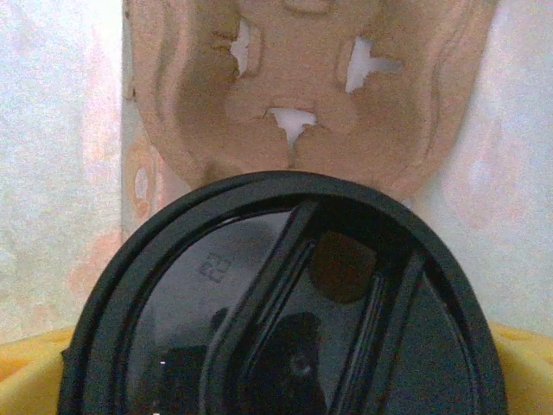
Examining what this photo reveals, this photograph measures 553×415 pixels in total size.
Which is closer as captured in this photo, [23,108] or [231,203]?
[231,203]

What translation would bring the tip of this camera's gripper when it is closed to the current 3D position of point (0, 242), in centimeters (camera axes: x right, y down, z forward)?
(-13.5, -1.9, 6.8)

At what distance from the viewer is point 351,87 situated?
14.0cm

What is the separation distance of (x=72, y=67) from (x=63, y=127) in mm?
26

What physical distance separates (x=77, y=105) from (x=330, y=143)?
0.365 feet

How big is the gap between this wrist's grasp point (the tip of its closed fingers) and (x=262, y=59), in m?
0.104

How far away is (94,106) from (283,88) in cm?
8.3

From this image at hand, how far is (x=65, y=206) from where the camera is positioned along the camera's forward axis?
157 mm

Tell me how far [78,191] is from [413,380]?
15.4cm

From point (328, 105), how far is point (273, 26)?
0.038m

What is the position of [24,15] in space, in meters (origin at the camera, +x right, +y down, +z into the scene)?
(-0.103, -0.080, 0.137)

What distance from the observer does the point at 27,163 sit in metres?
0.152

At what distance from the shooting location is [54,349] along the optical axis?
0.073m

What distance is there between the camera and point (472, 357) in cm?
7.4

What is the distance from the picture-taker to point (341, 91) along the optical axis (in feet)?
0.460

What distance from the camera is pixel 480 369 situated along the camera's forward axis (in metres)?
0.072

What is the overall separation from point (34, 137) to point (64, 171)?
0.063 feet

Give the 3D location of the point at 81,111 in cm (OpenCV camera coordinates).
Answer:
(-8.6, -4.4, 14.7)

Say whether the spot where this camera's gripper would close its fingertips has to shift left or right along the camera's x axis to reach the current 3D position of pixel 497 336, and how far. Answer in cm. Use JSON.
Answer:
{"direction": "right", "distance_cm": 5.0}

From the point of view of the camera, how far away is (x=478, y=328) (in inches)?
2.95

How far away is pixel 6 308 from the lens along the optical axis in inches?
6.66

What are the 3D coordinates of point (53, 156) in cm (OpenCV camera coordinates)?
(-10.1, -2.5, 15.1)

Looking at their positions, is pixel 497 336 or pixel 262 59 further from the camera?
pixel 262 59
